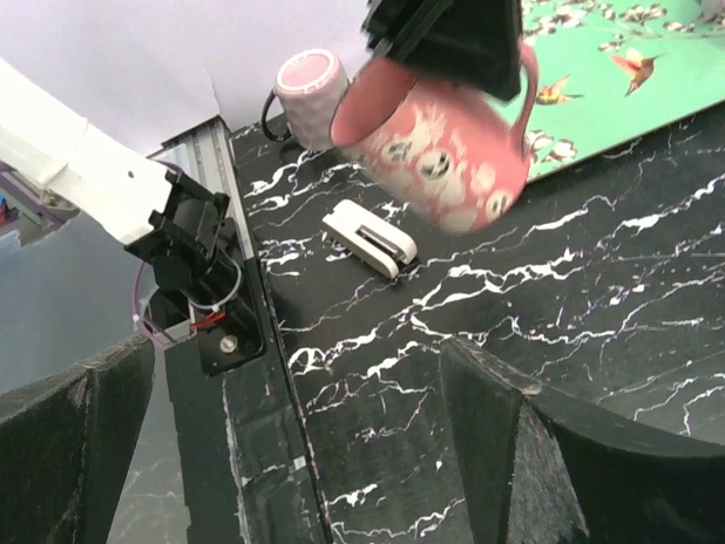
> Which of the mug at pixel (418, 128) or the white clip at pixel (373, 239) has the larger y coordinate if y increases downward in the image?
the white clip
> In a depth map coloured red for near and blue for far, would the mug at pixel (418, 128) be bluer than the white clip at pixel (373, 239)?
no
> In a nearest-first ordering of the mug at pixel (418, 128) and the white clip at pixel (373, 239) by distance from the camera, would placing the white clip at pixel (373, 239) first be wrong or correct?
wrong
